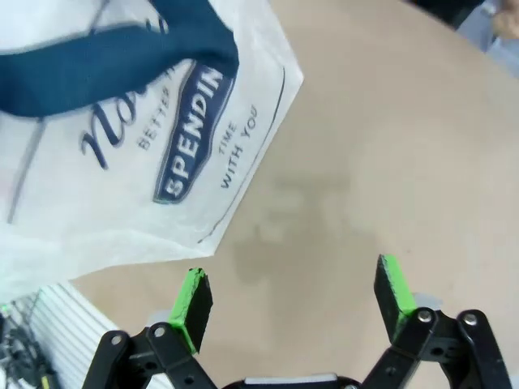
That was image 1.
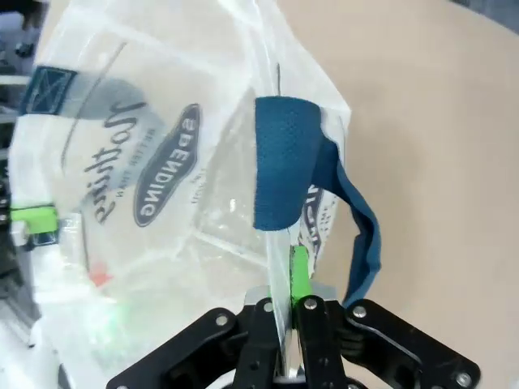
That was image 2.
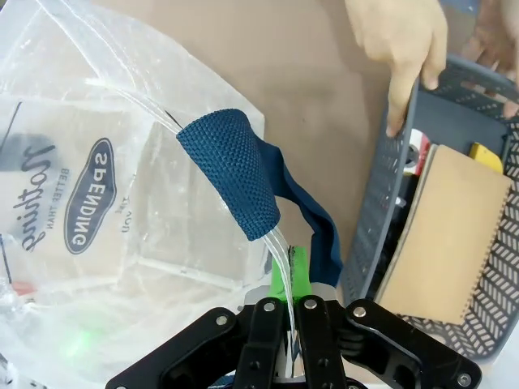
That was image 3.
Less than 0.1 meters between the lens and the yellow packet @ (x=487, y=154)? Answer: no
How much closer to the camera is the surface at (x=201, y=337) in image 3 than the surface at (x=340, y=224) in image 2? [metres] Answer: 0.282 meters
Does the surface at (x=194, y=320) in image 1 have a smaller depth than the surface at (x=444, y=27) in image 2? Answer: yes
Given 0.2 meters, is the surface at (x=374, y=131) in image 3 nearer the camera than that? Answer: no
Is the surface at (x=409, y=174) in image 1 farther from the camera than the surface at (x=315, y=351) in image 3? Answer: yes
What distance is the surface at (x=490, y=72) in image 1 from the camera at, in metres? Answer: 0.292 meters
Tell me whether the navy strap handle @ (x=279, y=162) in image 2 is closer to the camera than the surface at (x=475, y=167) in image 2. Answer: yes
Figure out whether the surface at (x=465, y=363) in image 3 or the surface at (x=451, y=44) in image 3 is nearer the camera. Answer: the surface at (x=465, y=363) in image 3
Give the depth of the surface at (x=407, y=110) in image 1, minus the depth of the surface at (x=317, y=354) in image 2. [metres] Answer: 0.241 meters
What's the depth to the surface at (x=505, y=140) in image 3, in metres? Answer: 0.277 meters
